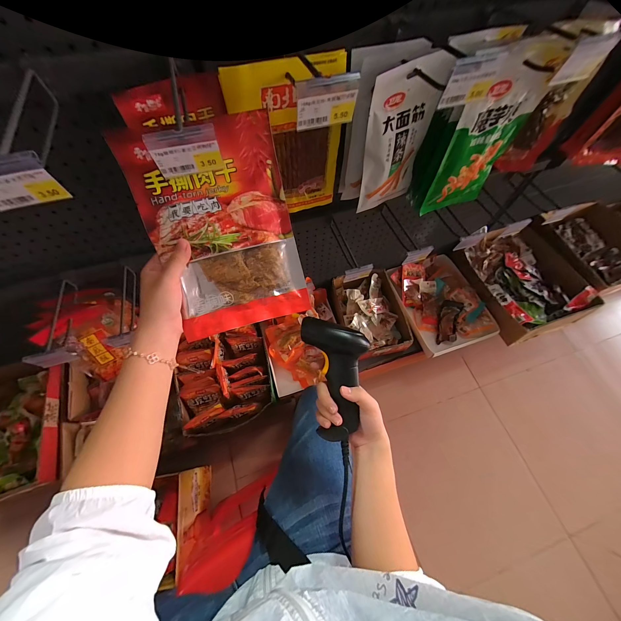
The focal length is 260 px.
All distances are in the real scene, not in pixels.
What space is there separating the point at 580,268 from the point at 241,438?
4.318 feet

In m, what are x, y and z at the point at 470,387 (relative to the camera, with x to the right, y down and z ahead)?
(0.625, 0.301, 1.017)

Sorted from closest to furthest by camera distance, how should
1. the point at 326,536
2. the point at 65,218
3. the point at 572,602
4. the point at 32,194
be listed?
the point at 32,194 → the point at 326,536 → the point at 65,218 → the point at 572,602

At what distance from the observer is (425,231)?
866mm

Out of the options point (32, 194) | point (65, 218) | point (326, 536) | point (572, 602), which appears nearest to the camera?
point (32, 194)

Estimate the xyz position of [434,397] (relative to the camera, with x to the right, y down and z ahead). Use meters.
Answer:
(0.492, 0.343, 1.030)

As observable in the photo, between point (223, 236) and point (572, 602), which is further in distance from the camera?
point (572, 602)

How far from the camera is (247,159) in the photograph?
0.302 meters

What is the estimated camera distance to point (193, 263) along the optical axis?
309mm

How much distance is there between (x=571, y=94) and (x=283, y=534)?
0.931 meters

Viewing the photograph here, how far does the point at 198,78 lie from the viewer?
0.339m

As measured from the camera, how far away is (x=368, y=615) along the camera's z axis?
198 mm

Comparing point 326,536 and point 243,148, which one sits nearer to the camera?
point 243,148

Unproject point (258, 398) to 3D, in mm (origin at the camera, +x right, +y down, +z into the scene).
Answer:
(-155, 261, 772)

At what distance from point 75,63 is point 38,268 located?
0.415 metres

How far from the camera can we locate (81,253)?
535 millimetres

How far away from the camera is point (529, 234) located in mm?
1026

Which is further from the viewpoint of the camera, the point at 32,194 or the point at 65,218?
the point at 65,218

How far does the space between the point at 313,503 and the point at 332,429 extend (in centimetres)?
18.6

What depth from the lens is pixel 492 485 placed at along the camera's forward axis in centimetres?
95.4

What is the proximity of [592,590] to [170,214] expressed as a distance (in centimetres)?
145.4

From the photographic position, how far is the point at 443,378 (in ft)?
3.355

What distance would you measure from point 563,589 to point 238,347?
125.1 cm
